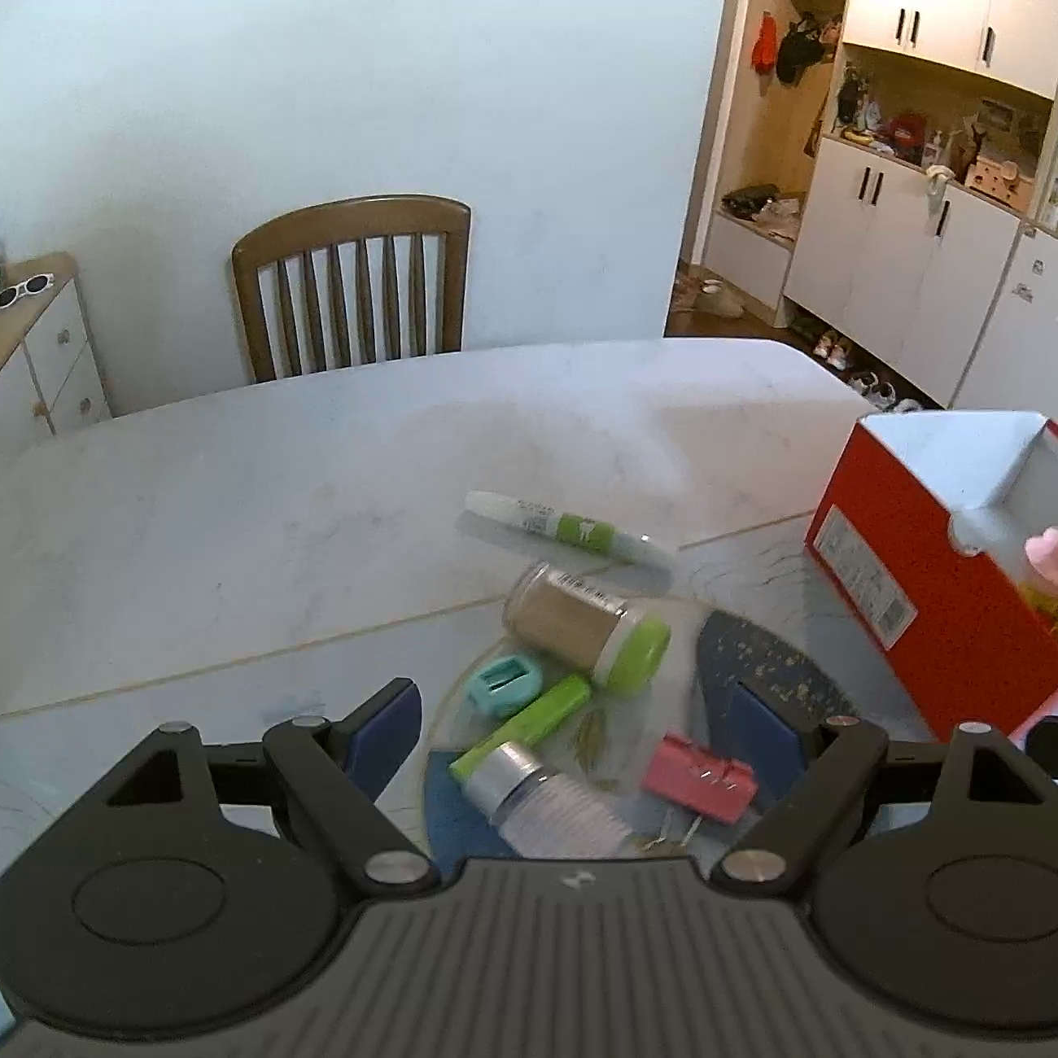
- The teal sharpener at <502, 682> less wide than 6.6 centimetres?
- Yep.
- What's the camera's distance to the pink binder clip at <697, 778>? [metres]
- 0.266 metres.
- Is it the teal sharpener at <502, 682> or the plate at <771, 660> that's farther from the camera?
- The plate.
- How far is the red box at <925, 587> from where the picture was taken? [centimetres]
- 31.9 centimetres.
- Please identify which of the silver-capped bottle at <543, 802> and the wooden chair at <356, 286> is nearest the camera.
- The silver-capped bottle.
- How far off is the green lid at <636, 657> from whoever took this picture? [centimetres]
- 29.6 centimetres.
